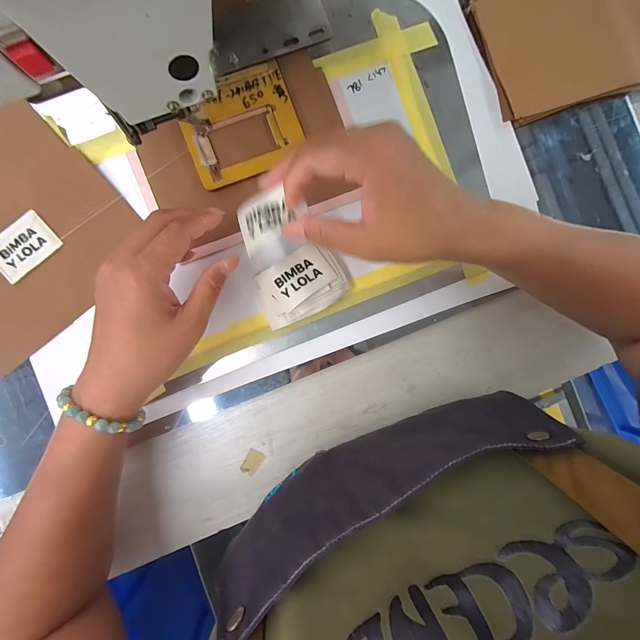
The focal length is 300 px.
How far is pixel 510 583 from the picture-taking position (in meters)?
0.150

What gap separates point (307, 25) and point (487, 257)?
0.268 meters

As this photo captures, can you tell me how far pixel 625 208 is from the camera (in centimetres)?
30.8

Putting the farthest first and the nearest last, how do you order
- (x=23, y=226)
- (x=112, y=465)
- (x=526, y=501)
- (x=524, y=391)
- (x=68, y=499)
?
(x=524, y=391), (x=23, y=226), (x=112, y=465), (x=68, y=499), (x=526, y=501)

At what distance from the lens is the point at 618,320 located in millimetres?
229

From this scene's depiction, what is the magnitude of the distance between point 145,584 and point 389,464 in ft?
1.478

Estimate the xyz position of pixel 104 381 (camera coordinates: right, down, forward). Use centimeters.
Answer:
(-14.2, 4.1, 19.9)

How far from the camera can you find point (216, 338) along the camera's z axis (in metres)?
0.284

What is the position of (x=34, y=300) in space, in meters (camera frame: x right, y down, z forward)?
(-0.266, -0.018, 0.280)

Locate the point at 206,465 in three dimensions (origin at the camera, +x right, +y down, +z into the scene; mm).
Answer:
(-115, 148, 306)

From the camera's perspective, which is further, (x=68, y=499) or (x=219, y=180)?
(x=219, y=180)

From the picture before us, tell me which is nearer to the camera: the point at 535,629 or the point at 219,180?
the point at 535,629

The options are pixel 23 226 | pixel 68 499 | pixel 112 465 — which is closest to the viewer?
pixel 68 499

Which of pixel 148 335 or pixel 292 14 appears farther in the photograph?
pixel 292 14

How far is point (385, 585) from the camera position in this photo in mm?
168

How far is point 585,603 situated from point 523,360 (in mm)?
228

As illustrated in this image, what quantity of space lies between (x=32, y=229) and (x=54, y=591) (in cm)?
28.8

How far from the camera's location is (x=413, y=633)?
0.476ft

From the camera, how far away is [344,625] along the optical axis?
6.20 inches

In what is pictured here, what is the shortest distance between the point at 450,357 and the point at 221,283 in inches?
9.50

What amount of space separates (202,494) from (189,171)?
0.317 metres

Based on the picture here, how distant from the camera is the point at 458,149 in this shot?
0.983 feet

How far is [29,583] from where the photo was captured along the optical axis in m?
0.200
